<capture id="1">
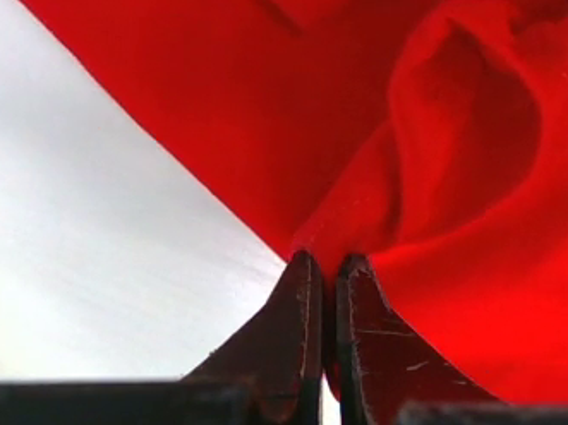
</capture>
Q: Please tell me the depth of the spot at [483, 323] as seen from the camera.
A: 18.0 centimeters, roughly.
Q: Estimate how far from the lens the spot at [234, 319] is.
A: Maybe 21.8 centimeters.
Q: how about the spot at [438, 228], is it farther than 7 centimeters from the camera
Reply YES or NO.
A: YES
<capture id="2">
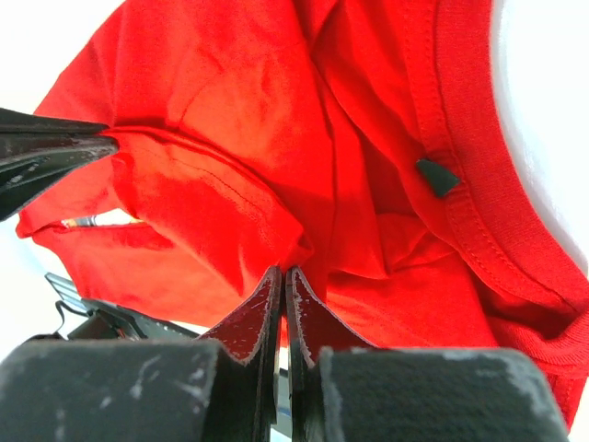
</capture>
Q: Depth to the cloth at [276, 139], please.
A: It's about 15.3 centimeters away.
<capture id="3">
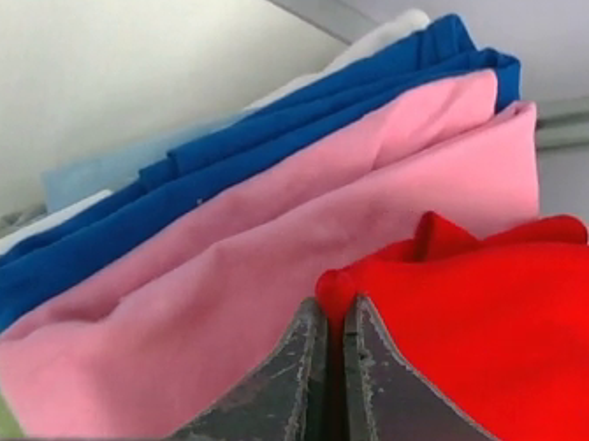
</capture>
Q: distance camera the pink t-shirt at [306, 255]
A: Maybe 23.1 centimeters.
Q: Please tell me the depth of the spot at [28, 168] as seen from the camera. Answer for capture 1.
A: Close to 20.7 centimeters.
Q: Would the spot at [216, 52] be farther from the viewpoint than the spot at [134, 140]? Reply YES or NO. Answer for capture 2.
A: NO
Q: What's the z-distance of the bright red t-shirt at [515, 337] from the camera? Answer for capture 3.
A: It's about 23.5 centimeters away.
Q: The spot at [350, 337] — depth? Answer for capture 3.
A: Roughly 11.5 centimeters.
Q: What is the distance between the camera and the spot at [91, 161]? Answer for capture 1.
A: 20.3 centimeters.
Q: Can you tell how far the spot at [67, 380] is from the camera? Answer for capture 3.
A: Close to 18.9 centimeters.
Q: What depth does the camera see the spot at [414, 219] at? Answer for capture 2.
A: Maybe 14.5 centimeters.
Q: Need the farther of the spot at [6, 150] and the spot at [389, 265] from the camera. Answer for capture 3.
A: I'd go with the spot at [6, 150].
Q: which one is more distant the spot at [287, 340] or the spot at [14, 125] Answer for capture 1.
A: The spot at [14, 125] is the more distant one.
